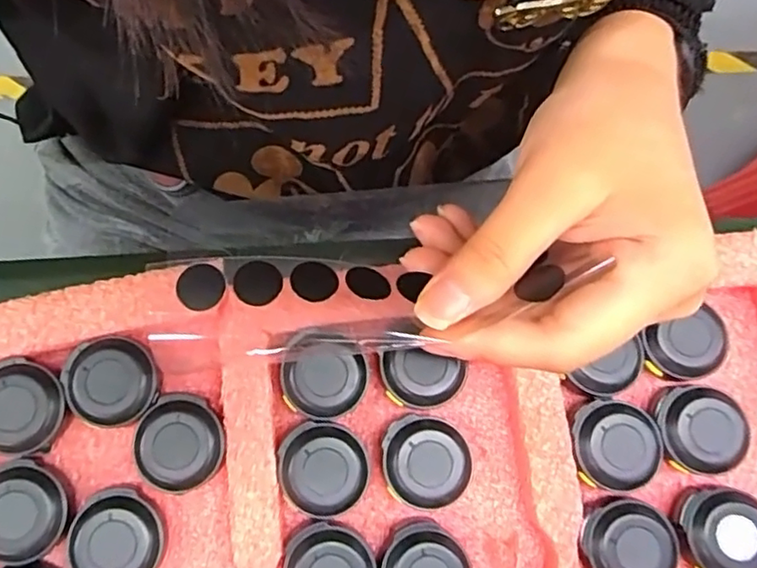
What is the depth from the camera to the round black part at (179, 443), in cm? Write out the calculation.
Opposite edges: (178, 394), (178, 493)
True span across the view ≈ 3.2 cm
Span in pixels = 493 - 394 = 99 px
Focal length ≈ 620 px
Depth = focal length · true span / span in pixels = 620 · 3.2 / 99 = 20.0 cm
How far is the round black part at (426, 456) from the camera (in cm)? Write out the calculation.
Opposite edges: (426, 417), (426, 509)
True span across the view ≈ 3.1 cm
Span in pixels = 509 - 417 = 92 px
Depth = focal length · true span / span in pixels = 620 · 3.1 / 92 = 20.9 cm
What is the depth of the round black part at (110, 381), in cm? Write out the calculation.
Opposite edges: (61, 380), (159, 380)
True span across the view ≈ 3.3 cm
Span in pixels = 159 - 61 = 98 px
Depth = focal length · true span / span in pixels = 620 · 3.3 / 98 = 20.9 cm
